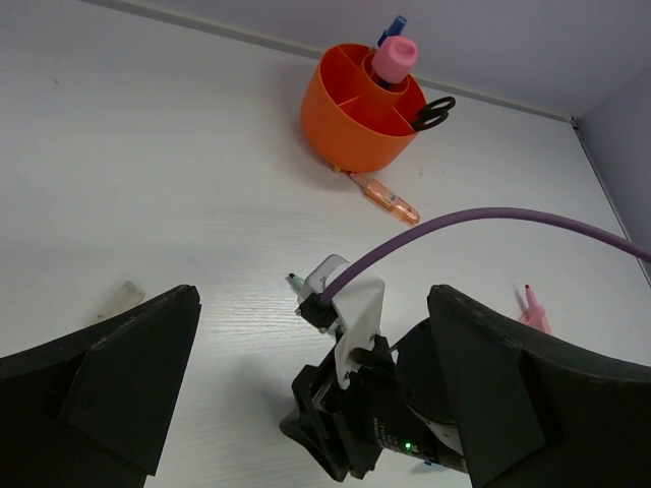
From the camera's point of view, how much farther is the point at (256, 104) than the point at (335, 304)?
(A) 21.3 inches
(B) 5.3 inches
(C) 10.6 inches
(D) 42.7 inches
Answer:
C
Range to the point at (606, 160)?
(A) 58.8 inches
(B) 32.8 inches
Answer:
B
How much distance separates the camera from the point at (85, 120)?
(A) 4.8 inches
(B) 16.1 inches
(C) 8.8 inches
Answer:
B
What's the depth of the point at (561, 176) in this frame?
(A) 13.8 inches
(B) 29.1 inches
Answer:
B
